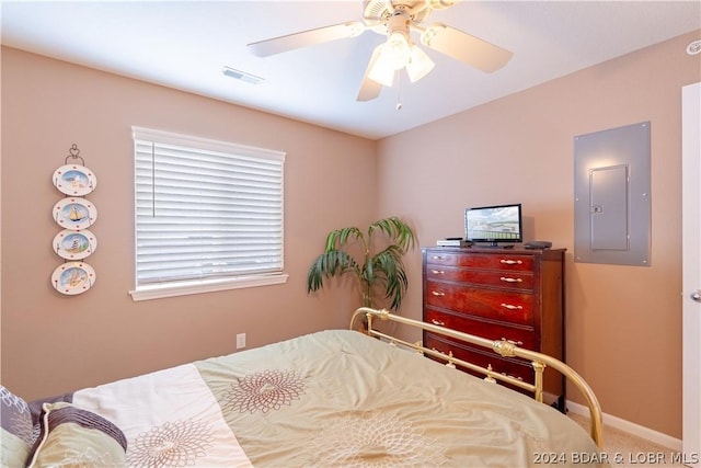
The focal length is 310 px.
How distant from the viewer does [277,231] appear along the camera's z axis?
321cm

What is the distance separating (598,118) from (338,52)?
6.25ft

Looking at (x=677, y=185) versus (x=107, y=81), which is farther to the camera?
(x=107, y=81)

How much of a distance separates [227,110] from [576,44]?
271 centimetres

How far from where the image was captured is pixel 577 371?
7.79 feet

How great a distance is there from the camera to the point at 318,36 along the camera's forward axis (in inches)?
54.2

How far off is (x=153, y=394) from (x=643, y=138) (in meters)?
3.16

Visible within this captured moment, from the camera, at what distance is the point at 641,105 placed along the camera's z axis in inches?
81.7

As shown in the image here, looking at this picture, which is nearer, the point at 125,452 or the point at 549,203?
the point at 125,452

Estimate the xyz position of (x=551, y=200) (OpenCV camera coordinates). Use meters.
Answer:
(1.59, -0.27, 2.49)

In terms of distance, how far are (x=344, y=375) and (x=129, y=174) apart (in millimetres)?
2201

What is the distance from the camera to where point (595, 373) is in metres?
2.28

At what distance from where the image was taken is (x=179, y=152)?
2.63 meters

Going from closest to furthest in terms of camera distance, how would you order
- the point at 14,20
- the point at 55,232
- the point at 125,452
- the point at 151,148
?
1. the point at 125,452
2. the point at 14,20
3. the point at 55,232
4. the point at 151,148

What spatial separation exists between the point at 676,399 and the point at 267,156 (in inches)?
140

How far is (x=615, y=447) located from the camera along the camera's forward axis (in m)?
2.01

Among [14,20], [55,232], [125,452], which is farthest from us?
[55,232]

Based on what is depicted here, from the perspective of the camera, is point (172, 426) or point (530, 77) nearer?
point (172, 426)

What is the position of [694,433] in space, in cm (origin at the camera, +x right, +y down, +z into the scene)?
(199, 115, 181)

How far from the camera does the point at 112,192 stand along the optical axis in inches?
91.9

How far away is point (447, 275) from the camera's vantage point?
8.63 feet

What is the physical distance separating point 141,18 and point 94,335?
2.12 meters

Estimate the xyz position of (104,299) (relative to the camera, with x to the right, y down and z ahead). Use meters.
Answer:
(-1.80, 0.48, 2.30)
